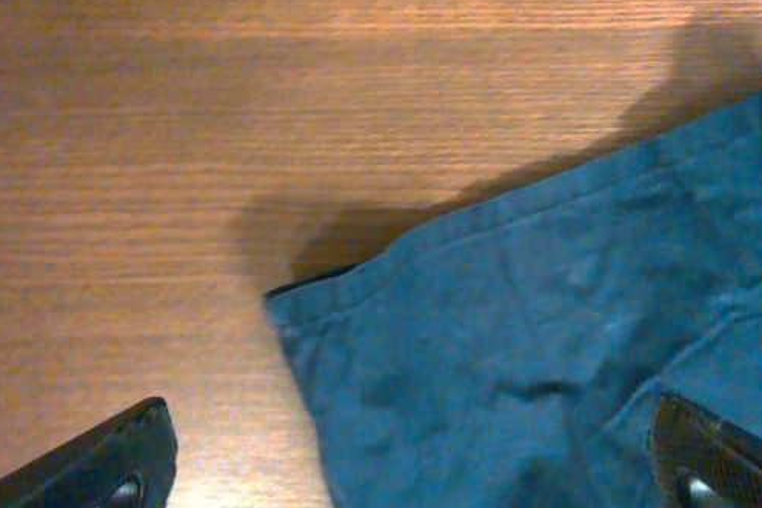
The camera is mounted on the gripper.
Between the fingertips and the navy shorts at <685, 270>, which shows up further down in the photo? The fingertips.
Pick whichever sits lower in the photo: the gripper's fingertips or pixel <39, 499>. Pixel <39, 499>.
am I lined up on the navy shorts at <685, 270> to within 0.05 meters Nope.
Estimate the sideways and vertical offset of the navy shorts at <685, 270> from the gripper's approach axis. 0.118 meters right; 0.033 meters down.
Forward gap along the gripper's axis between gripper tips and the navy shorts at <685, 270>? About 0.120 meters.
